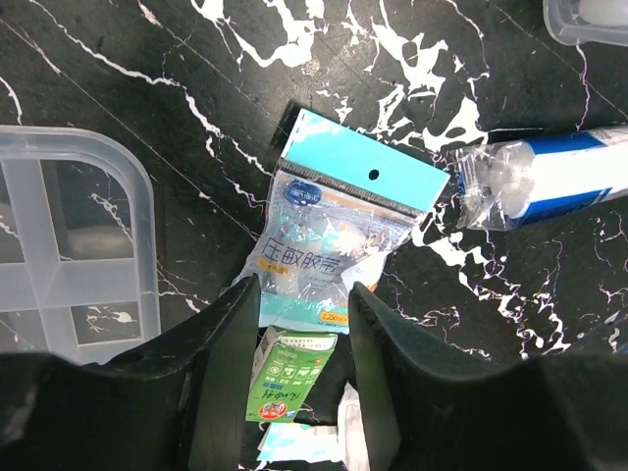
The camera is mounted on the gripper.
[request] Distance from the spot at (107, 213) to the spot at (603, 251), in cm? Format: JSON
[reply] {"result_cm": 29.1}
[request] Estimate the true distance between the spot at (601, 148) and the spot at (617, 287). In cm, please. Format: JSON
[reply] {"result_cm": 16.9}
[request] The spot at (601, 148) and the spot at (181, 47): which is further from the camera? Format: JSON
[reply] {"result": "spot at (601, 148)"}
